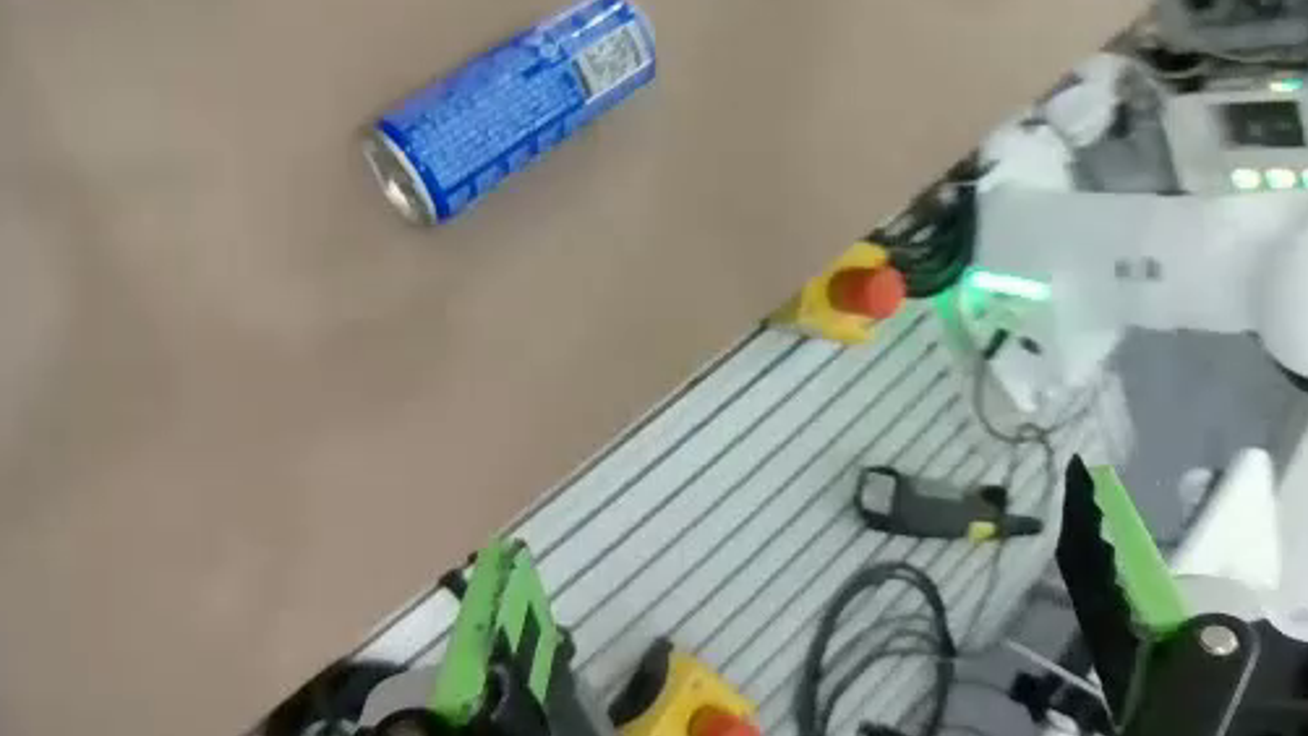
What's the grasp width for the can at <520, 95>? Answer: 2.0 inches
How much distance separates the camera from the can at <520, 95>? Answer: 15.2 inches
